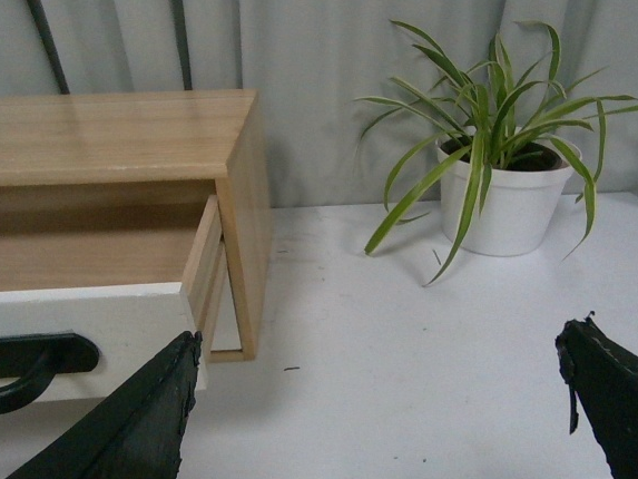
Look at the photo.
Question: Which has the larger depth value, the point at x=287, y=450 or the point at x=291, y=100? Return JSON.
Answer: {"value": "point at x=291, y=100"}

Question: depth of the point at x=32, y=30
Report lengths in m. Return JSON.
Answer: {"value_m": 0.534}

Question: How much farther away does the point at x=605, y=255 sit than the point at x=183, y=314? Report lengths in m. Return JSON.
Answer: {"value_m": 0.343}

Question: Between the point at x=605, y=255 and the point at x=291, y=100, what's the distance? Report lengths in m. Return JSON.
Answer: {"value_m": 0.468}

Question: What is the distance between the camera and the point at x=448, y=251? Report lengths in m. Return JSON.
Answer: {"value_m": 0.595}

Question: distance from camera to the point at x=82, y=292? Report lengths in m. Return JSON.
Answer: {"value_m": 0.228}

